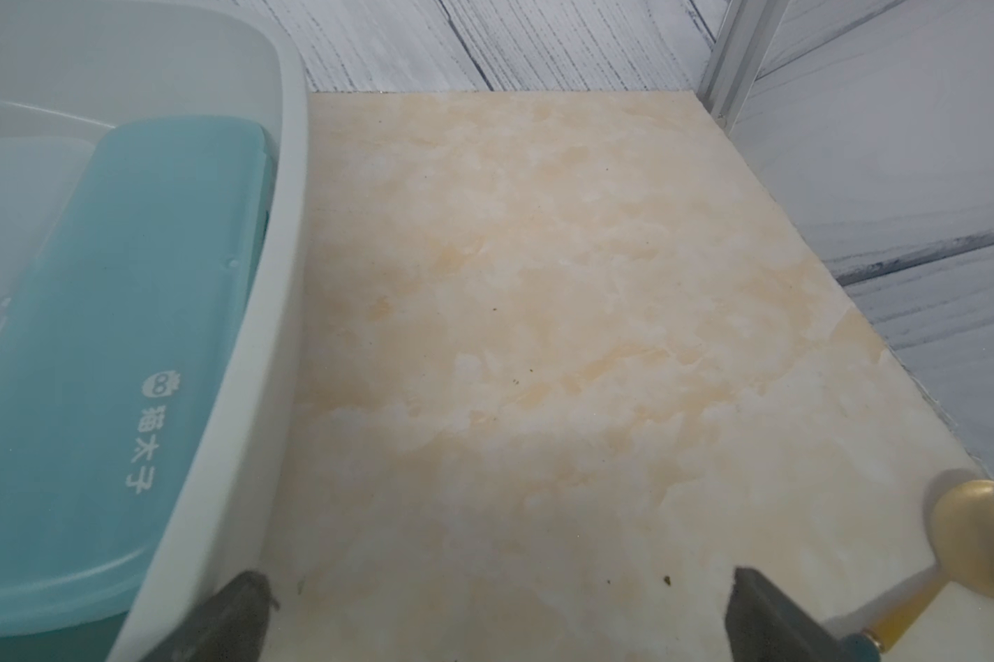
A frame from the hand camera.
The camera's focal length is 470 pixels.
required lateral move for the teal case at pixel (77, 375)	Left
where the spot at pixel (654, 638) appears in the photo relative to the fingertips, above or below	Below
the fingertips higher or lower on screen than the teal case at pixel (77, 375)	Lower
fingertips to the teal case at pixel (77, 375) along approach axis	5.8 centimetres
